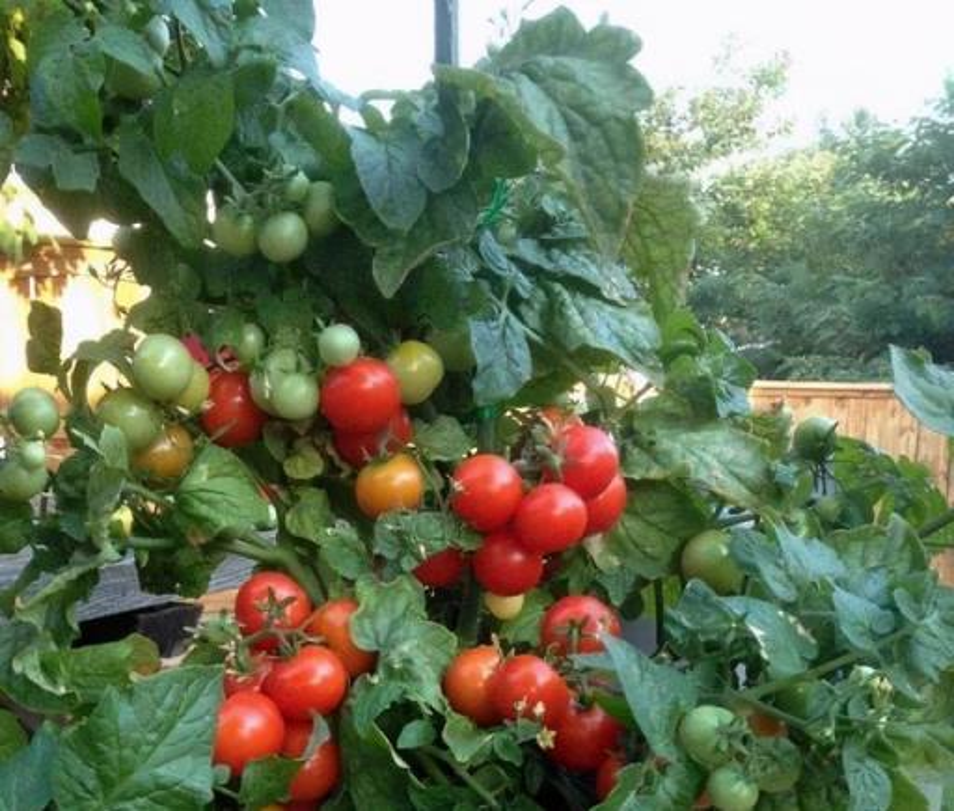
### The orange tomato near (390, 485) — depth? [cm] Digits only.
66.4

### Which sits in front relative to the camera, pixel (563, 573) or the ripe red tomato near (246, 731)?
ripe red tomato near (246, 731)

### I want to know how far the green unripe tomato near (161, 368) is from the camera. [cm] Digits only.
63.7

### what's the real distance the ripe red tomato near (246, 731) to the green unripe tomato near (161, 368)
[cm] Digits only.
14.7

